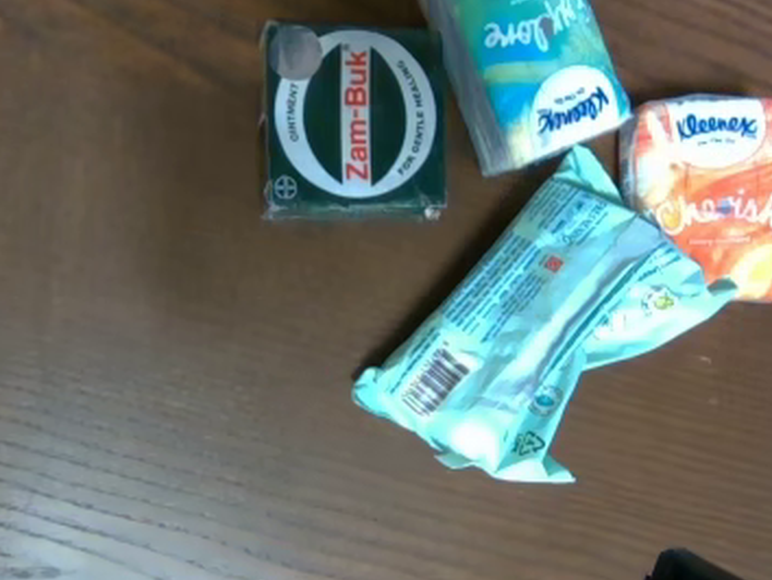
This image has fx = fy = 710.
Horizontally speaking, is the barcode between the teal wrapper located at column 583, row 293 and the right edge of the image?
no
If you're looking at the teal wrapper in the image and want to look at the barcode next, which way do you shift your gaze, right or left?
left
